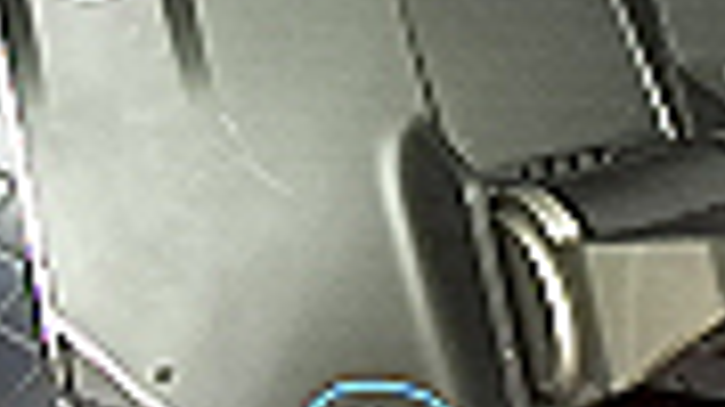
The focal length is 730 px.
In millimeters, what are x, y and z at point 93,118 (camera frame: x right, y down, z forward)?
(-143, -47, 415)

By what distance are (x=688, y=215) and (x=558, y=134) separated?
0.158 metres

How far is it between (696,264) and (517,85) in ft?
0.809

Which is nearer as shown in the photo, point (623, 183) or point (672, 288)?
point (672, 288)

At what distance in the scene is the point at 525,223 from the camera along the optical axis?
1.249ft

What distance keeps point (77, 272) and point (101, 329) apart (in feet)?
0.105

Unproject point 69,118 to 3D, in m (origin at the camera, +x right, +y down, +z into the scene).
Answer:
(-0.155, -0.047, 0.413)

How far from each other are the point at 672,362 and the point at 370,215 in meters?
0.188

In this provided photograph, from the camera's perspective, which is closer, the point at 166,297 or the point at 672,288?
the point at 672,288

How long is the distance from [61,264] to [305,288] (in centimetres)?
12.3

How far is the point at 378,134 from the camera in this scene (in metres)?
0.436

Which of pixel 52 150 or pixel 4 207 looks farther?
pixel 4 207

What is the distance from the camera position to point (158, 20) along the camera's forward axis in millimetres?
428

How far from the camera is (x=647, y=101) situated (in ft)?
1.667

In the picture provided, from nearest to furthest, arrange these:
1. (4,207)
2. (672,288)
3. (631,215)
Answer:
(672,288) → (631,215) → (4,207)

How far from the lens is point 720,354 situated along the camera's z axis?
0.277 m

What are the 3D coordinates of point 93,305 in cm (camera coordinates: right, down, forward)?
(-13.4, 5.1, 39.4)

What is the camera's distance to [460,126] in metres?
0.486

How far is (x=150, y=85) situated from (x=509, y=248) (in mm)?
218

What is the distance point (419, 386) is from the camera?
16.40 inches

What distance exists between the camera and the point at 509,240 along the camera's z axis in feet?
1.286

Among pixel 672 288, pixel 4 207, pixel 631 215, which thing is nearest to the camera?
pixel 672 288

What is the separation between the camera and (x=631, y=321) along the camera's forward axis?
310 mm
